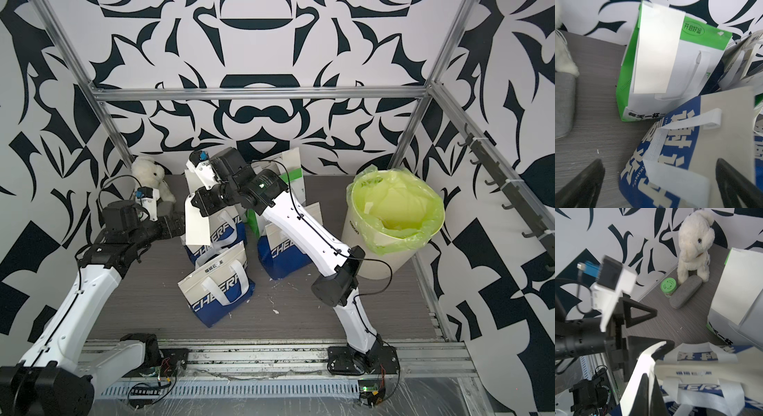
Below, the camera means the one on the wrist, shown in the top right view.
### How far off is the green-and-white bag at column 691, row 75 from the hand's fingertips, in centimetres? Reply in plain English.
Straight-line range from the fingertips to the green-and-white bag at column 691, row 75: 18.8 cm.

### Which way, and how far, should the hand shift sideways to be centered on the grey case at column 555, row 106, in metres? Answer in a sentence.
Laterally, the grey case at column 555, row 106 lies away from the gripper tips by 0.216 m left.

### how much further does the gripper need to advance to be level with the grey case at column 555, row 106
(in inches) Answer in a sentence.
In the pointing direction, the distance still to close between the jaws and the grey case at column 555, row 106 is 6.0 in.

